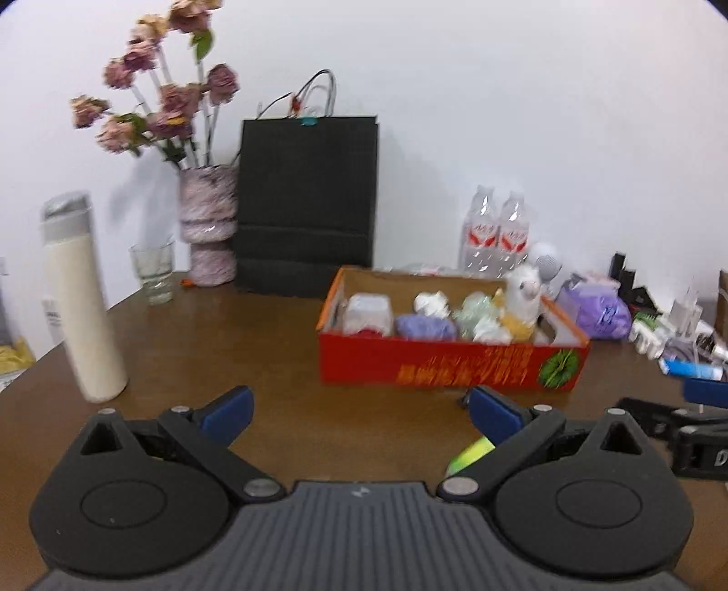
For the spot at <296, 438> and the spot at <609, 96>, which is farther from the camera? spot at <609, 96>
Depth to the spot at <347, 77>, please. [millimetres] 551
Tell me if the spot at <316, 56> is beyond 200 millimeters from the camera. yes
